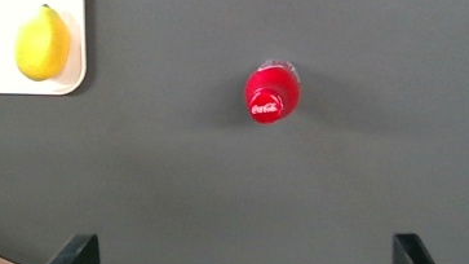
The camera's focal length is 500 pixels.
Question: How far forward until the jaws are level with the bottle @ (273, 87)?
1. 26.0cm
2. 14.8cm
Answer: 1.

